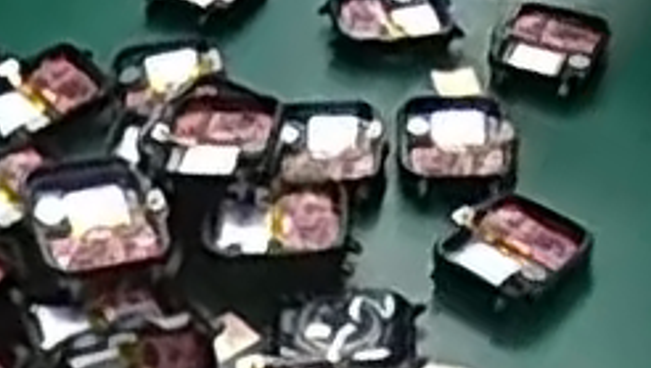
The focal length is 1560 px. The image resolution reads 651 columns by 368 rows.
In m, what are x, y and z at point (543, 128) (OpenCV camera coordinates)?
(0.073, -0.019, 0.521)

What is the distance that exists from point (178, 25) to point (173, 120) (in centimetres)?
7.8

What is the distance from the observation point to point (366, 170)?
49.5cm

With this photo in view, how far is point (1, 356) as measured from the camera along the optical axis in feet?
1.439

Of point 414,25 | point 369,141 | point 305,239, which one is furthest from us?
point 414,25

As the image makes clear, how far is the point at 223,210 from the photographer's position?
473 millimetres

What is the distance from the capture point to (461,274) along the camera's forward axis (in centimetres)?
46.3

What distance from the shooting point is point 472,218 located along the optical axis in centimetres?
48.4

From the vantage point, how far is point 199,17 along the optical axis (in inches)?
22.27

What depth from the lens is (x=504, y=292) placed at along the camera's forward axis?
18.09 inches

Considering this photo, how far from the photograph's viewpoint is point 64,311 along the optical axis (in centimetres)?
43.8

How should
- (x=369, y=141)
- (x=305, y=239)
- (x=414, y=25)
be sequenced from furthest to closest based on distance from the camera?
1. (x=414, y=25)
2. (x=369, y=141)
3. (x=305, y=239)

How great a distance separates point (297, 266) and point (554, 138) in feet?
0.359

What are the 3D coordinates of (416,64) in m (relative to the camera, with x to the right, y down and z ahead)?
(0.033, -0.043, 0.557)

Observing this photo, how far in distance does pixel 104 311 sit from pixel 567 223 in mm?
144

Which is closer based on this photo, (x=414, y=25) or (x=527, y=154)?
(x=527, y=154)

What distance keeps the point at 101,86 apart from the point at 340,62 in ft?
0.288

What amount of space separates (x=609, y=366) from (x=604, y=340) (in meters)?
0.011

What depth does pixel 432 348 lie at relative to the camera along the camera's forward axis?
0.456 m

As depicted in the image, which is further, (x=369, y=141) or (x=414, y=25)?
(x=414, y=25)

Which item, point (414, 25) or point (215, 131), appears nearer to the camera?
point (215, 131)

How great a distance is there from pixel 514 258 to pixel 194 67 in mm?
139

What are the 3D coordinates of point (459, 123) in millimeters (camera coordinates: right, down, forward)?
(45, -20, 519)
